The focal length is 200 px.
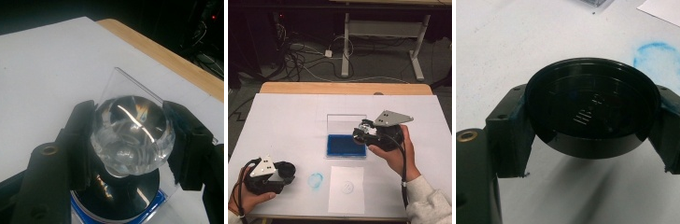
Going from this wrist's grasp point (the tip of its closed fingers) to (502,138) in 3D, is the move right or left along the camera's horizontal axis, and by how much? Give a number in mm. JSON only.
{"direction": "left", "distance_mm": 34}

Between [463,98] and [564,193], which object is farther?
[463,98]

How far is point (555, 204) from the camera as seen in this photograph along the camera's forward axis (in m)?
0.116

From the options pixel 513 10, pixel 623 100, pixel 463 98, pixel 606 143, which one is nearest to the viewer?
pixel 606 143

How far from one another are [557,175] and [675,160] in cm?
7.0

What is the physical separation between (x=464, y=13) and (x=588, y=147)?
0.206m

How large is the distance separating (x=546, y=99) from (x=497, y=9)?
158mm

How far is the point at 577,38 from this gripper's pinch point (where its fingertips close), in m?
0.091

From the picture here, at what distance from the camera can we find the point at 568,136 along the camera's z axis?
72 mm

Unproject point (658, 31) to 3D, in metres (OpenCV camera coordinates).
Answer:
(0.079, -0.071, 0.173)

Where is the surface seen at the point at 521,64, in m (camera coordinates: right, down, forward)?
(-0.038, -0.039, 0.169)

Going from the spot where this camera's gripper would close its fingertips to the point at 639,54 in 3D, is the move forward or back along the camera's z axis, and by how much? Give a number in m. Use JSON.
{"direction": "forward", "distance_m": 0.055}

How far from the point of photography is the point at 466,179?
0.183 feet

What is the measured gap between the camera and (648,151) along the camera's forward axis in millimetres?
125

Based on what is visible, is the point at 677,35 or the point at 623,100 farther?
the point at 677,35

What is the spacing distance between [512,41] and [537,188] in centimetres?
12.8

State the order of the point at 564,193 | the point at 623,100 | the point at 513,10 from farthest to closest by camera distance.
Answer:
the point at 513,10, the point at 564,193, the point at 623,100

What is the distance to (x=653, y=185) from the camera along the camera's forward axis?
115 millimetres

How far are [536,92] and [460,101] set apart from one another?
0.091 m

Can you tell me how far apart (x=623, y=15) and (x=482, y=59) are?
0.133m

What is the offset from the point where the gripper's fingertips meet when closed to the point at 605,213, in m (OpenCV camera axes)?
(0.011, 0.061, 0.004)

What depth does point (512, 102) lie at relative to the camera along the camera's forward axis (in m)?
0.086

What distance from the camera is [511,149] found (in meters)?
0.077

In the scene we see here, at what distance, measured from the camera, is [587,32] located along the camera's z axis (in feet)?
0.590

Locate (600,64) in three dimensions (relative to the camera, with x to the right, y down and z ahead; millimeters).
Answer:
(15, -22, 96)

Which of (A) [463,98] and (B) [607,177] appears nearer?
(B) [607,177]

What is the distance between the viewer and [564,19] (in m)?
0.190
